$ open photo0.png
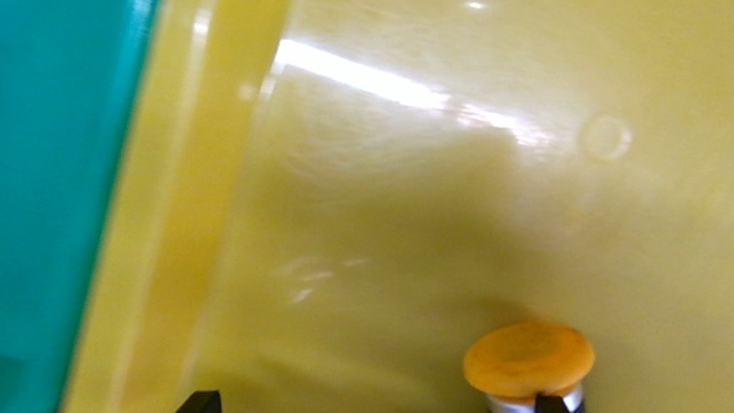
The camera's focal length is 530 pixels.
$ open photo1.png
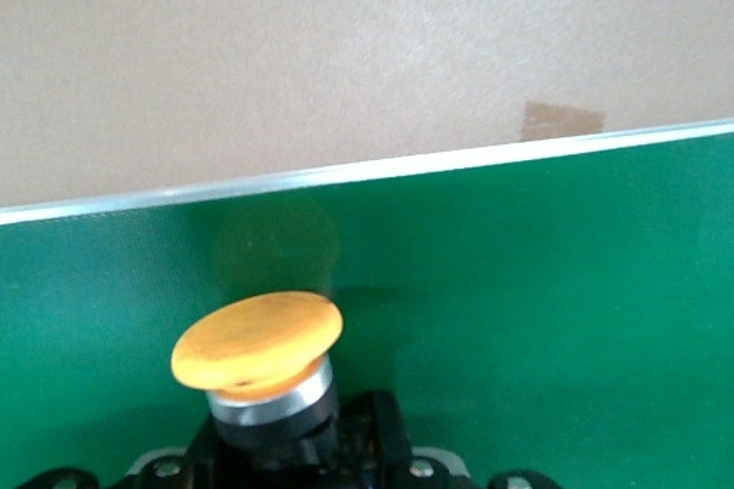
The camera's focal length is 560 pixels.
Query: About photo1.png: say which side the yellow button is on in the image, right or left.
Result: Left
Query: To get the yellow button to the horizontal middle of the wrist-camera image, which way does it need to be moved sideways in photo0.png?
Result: Left
